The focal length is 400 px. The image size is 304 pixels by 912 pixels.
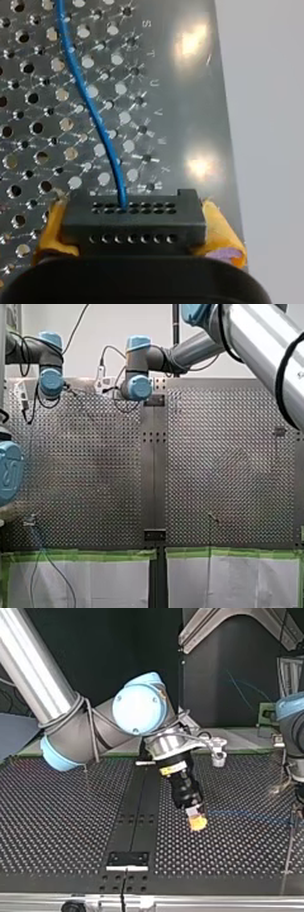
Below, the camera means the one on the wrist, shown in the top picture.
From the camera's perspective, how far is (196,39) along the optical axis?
278 mm

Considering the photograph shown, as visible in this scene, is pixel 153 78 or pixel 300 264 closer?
pixel 153 78

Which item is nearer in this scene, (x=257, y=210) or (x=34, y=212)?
(x=34, y=212)

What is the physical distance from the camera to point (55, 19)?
0.857 feet

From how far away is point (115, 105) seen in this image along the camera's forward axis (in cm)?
26.7

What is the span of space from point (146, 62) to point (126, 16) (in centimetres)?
3.3

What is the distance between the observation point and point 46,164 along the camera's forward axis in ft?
0.853

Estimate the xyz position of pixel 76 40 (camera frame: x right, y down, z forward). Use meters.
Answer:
(-0.050, -0.074, 0.263)

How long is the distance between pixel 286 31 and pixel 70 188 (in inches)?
7.36

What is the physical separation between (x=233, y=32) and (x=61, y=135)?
0.139 m

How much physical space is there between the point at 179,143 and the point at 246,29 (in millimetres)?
93

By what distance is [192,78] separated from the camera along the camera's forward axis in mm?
277

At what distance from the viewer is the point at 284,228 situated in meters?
0.291

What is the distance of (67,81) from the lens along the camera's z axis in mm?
262

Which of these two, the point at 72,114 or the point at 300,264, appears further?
the point at 300,264

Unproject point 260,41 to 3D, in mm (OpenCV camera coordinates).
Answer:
(76, -77, 288)

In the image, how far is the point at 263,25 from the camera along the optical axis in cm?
28.8

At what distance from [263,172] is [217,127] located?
4.7cm

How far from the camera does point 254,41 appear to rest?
0.287 meters

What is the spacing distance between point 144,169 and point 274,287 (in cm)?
12.7

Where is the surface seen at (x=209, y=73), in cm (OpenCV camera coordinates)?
(4.0, -5.4, 28.0)
